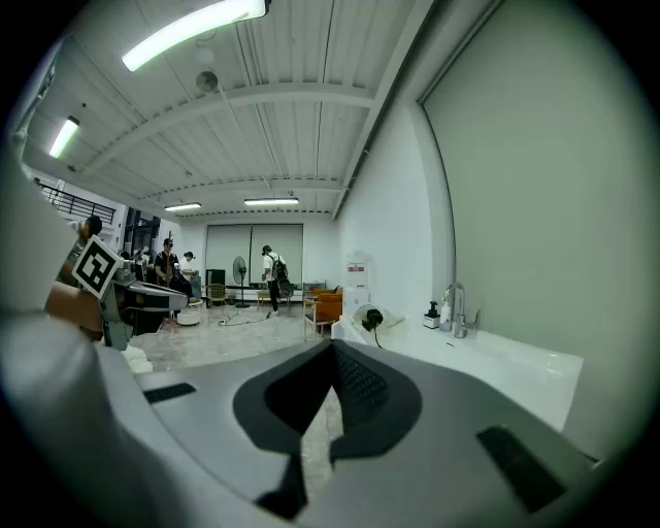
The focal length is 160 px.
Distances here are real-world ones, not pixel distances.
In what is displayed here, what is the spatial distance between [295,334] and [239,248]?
3655 millimetres

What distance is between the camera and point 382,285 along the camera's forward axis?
62.11 inches

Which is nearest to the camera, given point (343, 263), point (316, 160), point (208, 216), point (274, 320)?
point (316, 160)

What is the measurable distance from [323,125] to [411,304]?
233.8 centimetres

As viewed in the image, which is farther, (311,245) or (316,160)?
(311,245)

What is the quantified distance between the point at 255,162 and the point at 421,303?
3.234 metres

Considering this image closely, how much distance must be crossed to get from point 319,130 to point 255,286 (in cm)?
453.7

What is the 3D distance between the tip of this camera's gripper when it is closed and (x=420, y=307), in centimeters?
105.5

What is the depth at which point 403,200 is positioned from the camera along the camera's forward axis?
1162 millimetres

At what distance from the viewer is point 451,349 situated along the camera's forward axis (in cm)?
52.2

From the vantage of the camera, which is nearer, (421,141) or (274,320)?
(421,141)

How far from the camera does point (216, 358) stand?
150.7cm

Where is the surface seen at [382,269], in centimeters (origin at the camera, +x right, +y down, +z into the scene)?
(50.7, 5.2, 158.7)

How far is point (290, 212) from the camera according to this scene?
4.801 meters

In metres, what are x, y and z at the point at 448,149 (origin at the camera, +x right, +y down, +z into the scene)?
(0.812, -0.822, 0.805)

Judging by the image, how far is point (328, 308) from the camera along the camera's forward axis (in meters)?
2.516

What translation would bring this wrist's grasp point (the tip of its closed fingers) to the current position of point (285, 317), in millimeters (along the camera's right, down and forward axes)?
(-1145, 1197, 3424)

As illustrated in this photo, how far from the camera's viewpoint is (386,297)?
1.472 metres

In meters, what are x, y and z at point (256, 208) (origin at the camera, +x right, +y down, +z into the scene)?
(-2.446, -1.774, 4.500)

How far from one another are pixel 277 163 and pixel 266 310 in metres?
3.571

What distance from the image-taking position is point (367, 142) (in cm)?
191.4

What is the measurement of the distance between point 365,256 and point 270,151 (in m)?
2.241

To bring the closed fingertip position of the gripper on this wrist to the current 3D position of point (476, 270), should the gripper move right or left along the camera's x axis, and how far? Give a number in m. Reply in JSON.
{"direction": "right", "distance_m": 0.809}

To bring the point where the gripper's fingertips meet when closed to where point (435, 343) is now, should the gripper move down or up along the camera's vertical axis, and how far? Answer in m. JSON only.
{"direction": "down", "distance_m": 0.309}

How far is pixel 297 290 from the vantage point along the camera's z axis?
484.4cm

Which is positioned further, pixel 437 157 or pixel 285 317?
pixel 285 317

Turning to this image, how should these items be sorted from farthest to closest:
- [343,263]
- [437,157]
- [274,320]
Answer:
[343,263], [274,320], [437,157]
